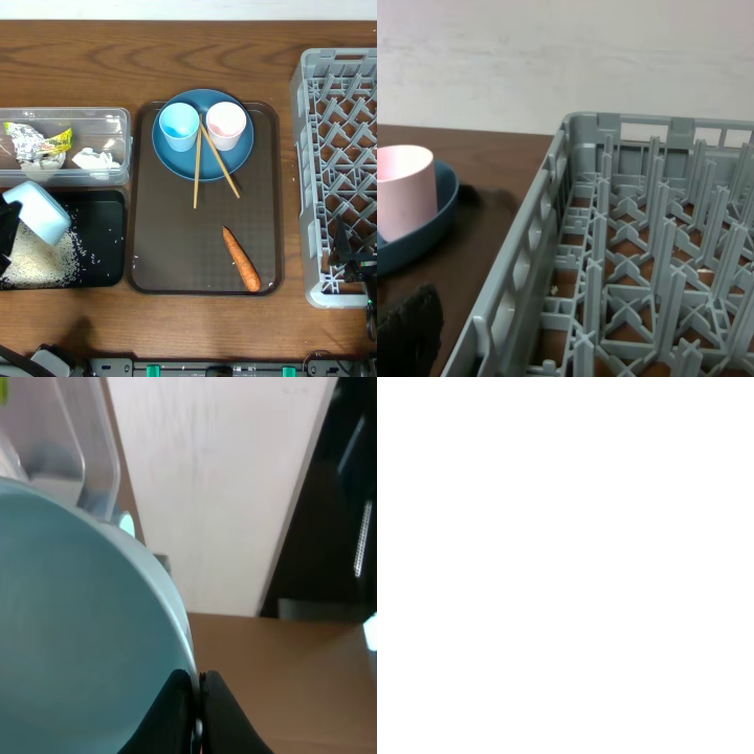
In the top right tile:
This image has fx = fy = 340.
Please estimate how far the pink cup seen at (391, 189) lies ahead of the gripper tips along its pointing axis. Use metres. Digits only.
0.194
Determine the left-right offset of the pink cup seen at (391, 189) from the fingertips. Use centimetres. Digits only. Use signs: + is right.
-18.3
